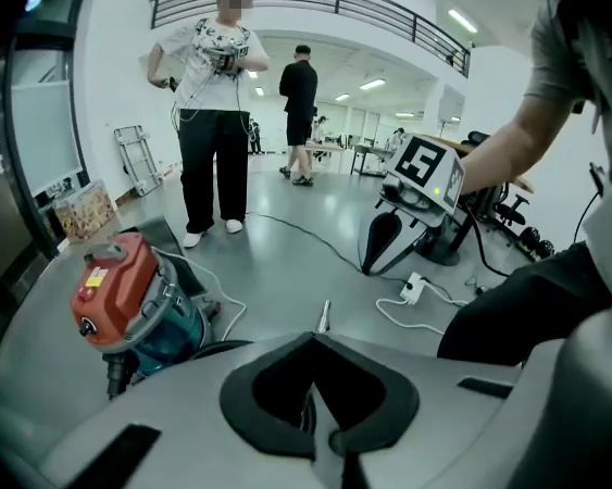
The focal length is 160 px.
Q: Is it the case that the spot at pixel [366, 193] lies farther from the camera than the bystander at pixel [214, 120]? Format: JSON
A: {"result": true}
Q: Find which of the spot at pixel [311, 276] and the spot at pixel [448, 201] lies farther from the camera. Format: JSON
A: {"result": "spot at pixel [311, 276]"}
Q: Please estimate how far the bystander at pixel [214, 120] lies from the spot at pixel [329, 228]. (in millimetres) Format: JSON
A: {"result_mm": 1045}
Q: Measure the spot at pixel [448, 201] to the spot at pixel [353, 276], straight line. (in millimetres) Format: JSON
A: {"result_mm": 768}
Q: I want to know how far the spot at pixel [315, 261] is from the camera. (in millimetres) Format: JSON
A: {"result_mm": 963}
